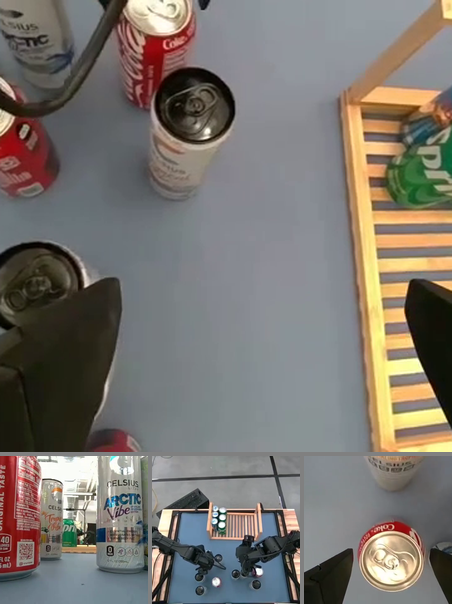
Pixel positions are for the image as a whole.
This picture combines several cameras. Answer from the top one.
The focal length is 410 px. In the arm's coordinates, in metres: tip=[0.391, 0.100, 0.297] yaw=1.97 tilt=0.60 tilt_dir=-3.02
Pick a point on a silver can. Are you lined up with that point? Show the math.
Silver can: pixel (31, 282)
Spot straight below the gripper: (182, 312)
Error right in the image ≈ -0.098 m
Error up in the image ≈ 0.013 m
Image right, in the arm's axes = (cos(yaw), sin(yaw)) = (cos(1.97), sin(1.97)) = (-0.389, 0.921)
Image up, in the arm's axes = (-sin(yaw), cos(yaw)) = (-0.921, -0.389)
Move = error right × image right + error up × image up = -0.098 × (-0.389, 0.921) + 0.013 × (-0.921, -0.389) = (0.026, -0.095) m
New position = tip + move = (0.391, 0.100) + (0.026, -0.095) = (0.417, 0.005) m
Length of the move = √(0.026² + (-0.095)²) = 0.098 m
Lined up (within 0.02 m)? 0.098 ≥ 0.02, so no
